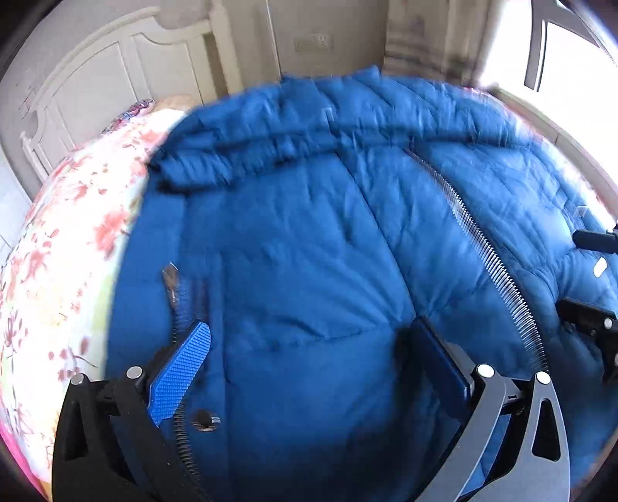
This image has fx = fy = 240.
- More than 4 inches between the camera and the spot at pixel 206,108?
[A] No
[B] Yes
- B
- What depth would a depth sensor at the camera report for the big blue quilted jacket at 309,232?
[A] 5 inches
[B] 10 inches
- A
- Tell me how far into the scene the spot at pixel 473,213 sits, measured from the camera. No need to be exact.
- 5 inches.
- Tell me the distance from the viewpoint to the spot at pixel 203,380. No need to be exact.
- 4 inches.
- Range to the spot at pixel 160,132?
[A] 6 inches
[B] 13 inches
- B
